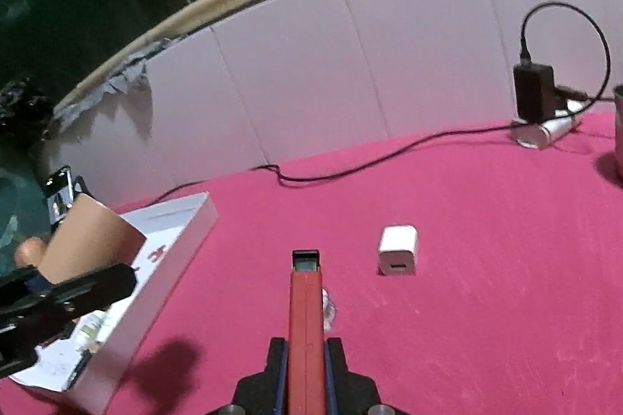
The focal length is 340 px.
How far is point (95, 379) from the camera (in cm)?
23.7
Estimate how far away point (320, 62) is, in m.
0.422
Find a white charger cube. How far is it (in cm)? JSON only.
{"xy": [399, 239], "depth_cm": 24.9}
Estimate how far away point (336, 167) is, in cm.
45.1
